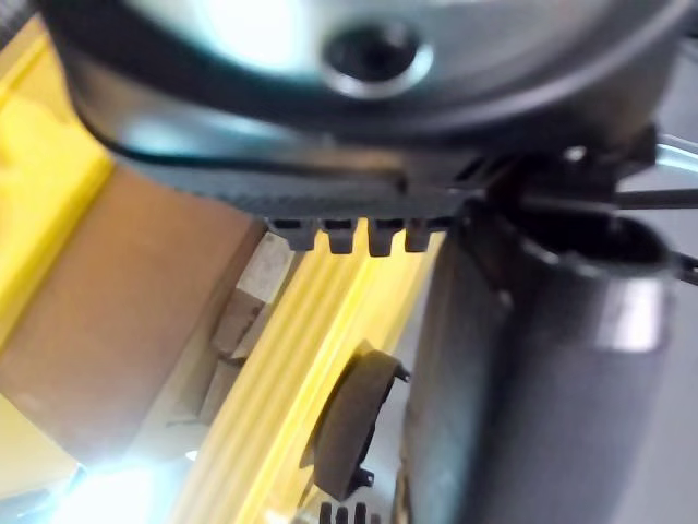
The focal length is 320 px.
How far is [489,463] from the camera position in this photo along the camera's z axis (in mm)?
57

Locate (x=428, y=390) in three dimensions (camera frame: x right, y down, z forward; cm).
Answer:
(1.3, 2.2, 6.6)

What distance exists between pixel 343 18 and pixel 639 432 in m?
0.074

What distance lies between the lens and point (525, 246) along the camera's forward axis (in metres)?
0.045

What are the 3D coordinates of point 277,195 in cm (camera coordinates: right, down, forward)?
(-1.7, -1.7, 6.5)

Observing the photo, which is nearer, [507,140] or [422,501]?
[507,140]

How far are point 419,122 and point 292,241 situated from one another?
0.261 feet

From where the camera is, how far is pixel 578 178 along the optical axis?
1.95 inches

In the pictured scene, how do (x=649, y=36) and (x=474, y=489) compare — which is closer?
(x=649, y=36)

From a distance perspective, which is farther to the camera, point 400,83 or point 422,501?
point 422,501

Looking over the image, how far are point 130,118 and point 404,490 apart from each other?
94 millimetres

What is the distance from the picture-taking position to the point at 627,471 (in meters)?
0.054

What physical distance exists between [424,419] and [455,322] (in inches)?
0.97

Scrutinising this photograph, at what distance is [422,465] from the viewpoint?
0.072 metres

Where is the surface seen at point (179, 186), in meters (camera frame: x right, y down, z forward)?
(-0.035, -0.018, 0.062)

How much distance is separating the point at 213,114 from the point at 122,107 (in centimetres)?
1.4

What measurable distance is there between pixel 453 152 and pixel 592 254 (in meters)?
0.026

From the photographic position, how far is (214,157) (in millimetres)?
54

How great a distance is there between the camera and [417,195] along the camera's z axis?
0.061m

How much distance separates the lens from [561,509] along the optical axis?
55 millimetres

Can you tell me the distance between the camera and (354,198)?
0.211 feet
